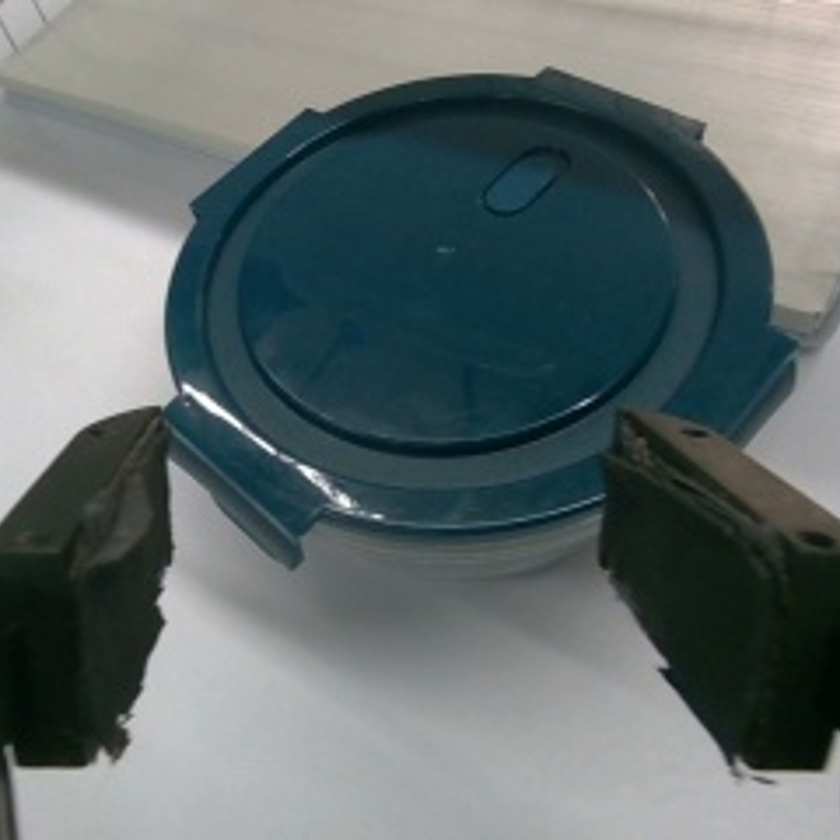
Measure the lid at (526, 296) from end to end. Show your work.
Real size ≈ 14.3 cm
Edges: (171, 356), (769, 256)
Size in the image = √((769 - 171)² + (356 - 256)²) = 606 px
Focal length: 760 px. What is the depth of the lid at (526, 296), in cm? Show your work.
Depth = focal length · real size / size in the image = 760 · 14.3 / 606 = 17.9 cm
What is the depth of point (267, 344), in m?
0.189
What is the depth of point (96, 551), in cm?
7.4
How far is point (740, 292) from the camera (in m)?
0.169
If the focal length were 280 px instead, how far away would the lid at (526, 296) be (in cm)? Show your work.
Depth = focal length · real size / size in the image = 280 · 14.3 / 606 = 6.6 cm
